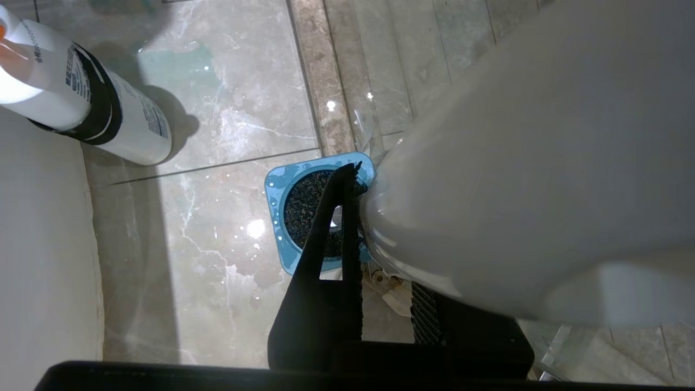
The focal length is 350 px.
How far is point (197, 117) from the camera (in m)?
0.47
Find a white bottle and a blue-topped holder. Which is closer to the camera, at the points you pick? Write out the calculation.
White bottle: pixel (61, 90), depth ≈ 25.6 cm
Blue-topped holder: pixel (283, 175), depth ≈ 31.3 cm
Comparison: 25.6 < 31.3
Closer: white bottle
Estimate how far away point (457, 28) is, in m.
0.52
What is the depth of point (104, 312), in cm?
44.4
